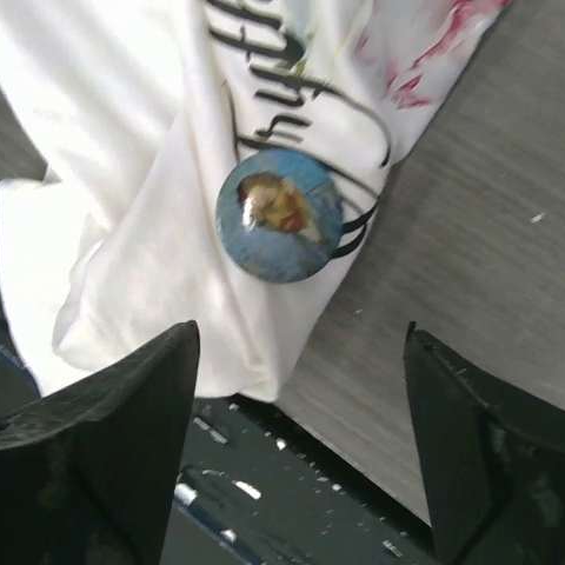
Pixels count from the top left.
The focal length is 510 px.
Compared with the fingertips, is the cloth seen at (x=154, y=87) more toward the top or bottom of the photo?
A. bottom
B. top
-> B
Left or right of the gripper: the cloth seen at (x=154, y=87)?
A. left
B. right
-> A
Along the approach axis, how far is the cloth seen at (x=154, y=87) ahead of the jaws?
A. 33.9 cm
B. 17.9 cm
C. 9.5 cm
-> C
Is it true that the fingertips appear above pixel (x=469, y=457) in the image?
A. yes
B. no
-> A
